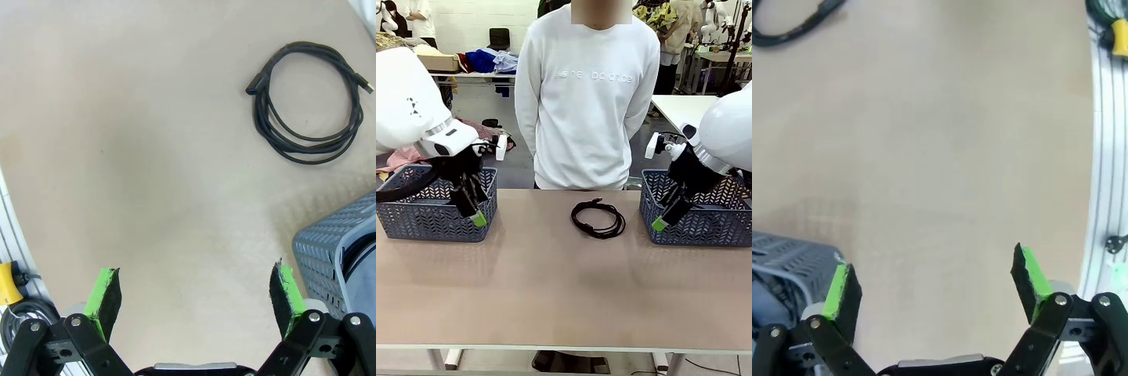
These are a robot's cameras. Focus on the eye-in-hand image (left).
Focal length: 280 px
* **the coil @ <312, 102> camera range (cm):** 33.9
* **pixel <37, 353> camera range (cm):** 7.3
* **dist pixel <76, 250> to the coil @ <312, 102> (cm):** 35.5
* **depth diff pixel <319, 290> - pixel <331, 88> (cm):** -7.3
